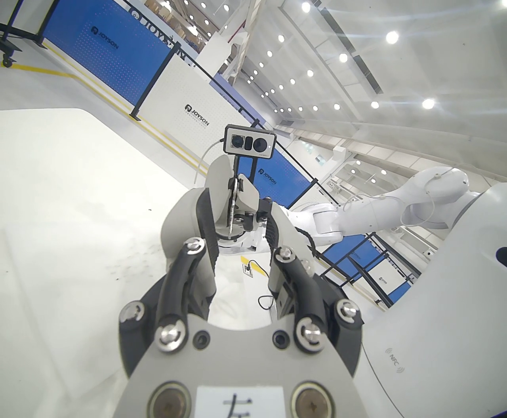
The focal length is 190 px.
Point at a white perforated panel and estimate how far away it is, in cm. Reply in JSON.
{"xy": [178, 95], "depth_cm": 248.4}
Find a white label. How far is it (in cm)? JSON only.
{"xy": [239, 402], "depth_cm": 4.7}
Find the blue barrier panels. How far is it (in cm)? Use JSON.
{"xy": [119, 59], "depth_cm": 220.3}
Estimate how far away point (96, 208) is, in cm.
30.8
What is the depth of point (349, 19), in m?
2.831
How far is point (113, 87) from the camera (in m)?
2.363
